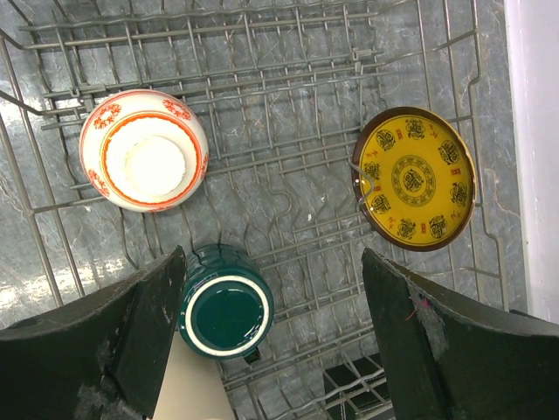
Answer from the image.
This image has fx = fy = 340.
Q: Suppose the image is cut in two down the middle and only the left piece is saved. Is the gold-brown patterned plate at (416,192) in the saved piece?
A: No.
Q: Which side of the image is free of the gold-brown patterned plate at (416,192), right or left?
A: Left.
